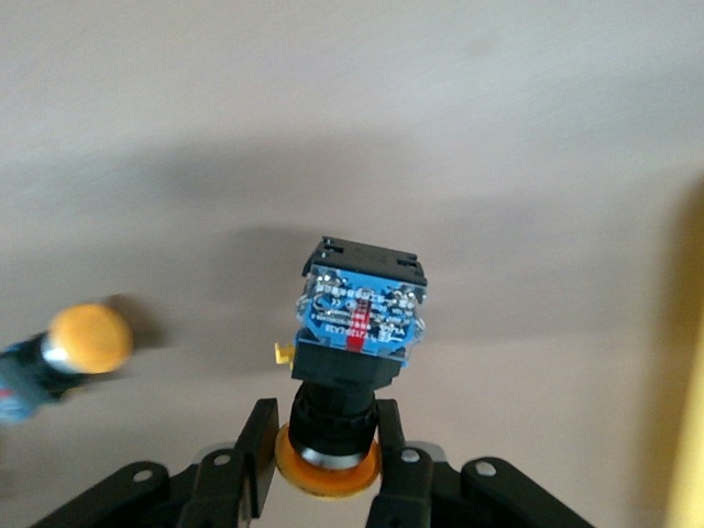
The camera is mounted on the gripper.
Question: What's the z-distance of the orange-yellow cap seen at x=328, y=480 from the camera?
Answer: 0.13m

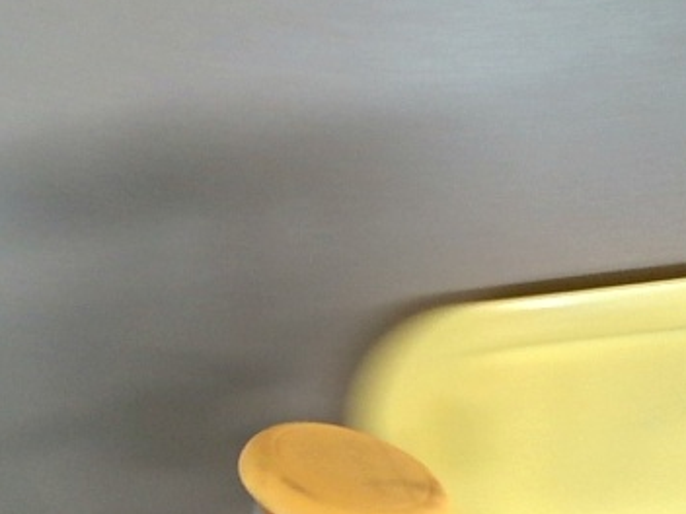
Question: What's the z-distance of the round orange-yellow cap seen at x=340, y=501 from the camera?
Answer: 0.13m

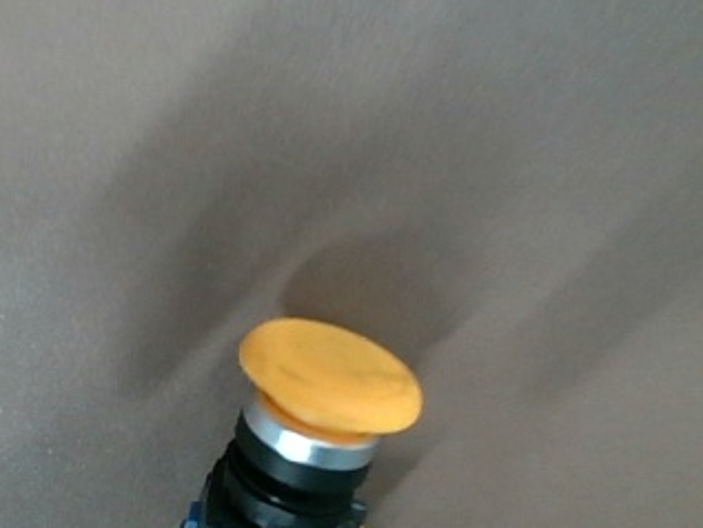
Question: What's the z-distance of the round yellow cap seen at x=331, y=378 from the camera?
Answer: 0.17m

